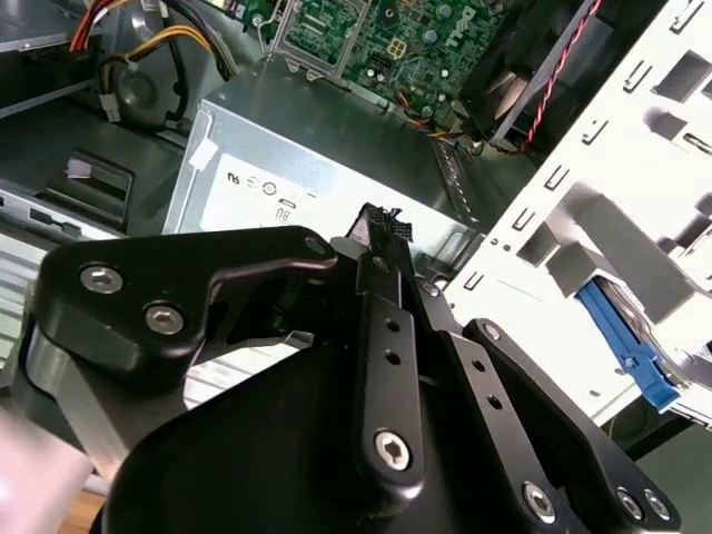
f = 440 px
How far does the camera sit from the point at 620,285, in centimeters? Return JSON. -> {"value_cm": 35.8}
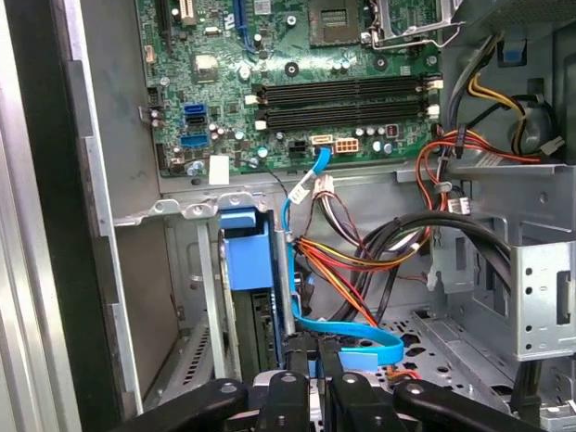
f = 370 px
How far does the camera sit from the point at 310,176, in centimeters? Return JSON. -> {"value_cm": 26.8}
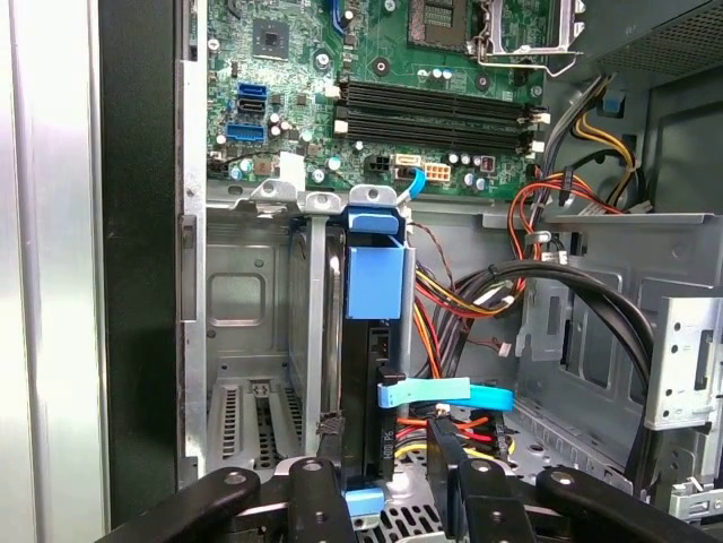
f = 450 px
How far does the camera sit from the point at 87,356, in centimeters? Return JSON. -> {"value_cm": 12.5}
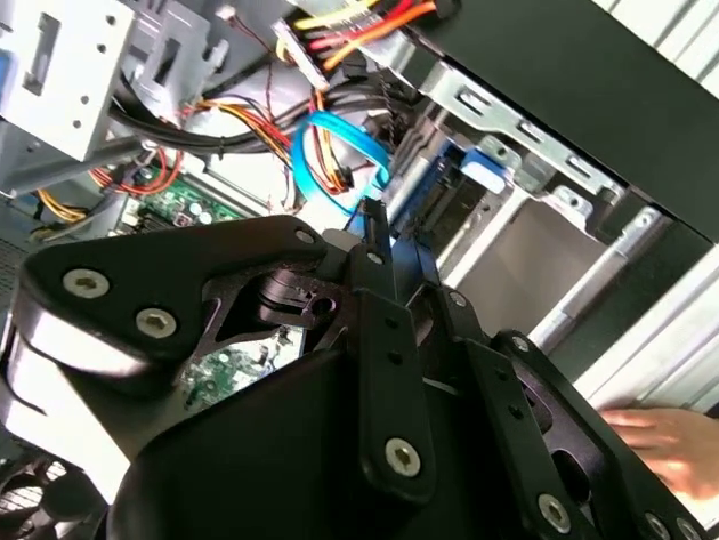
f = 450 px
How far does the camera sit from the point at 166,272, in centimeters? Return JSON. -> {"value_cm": 7.9}
